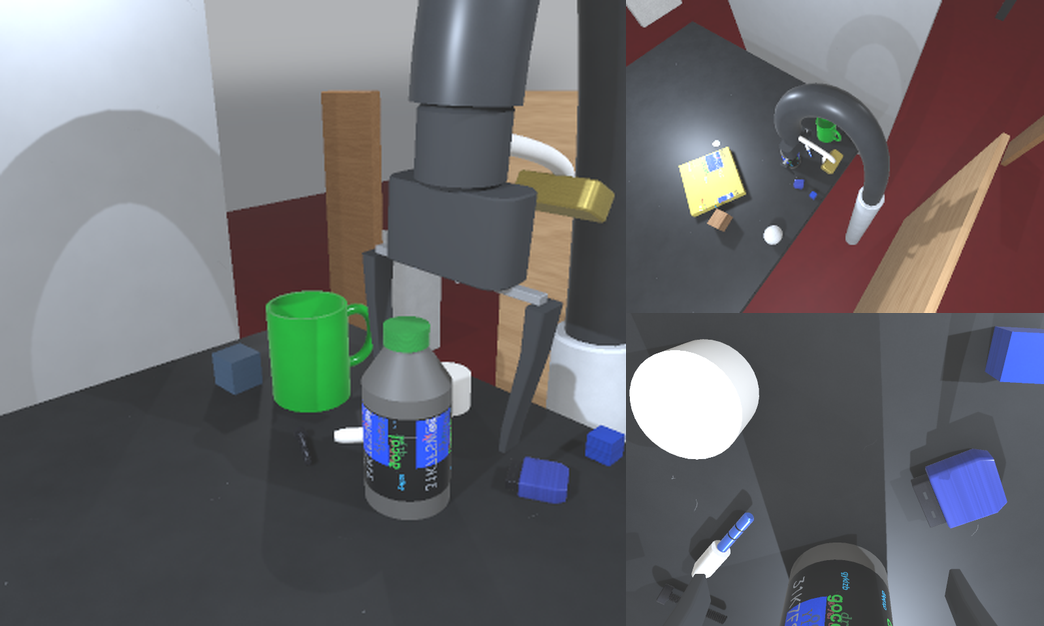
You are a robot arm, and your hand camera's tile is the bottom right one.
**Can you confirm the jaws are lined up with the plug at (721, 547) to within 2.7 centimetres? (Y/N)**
N

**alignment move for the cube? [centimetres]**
7.5 centimetres to the right, 9.6 centimetres up

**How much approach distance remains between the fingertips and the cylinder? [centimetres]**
2.1 centimetres

